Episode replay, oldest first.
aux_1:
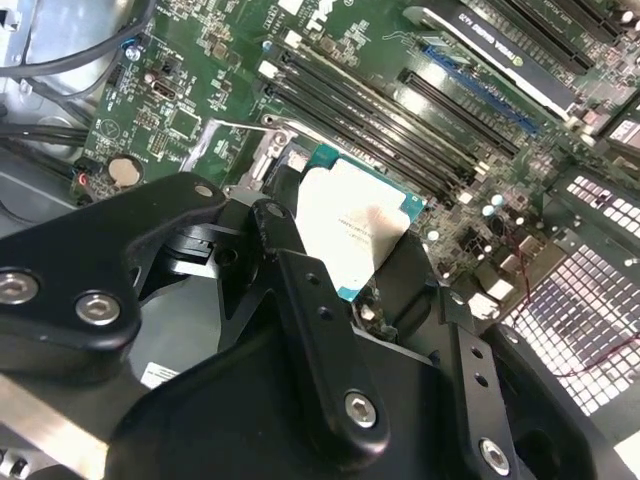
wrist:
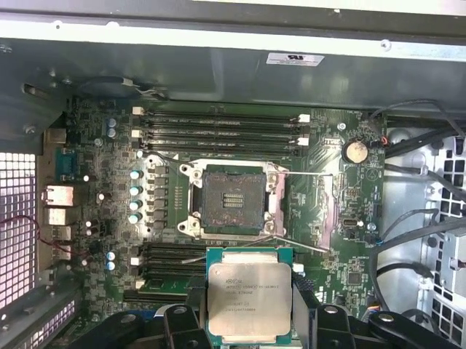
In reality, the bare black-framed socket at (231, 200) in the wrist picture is 5.8 centimeters wide.
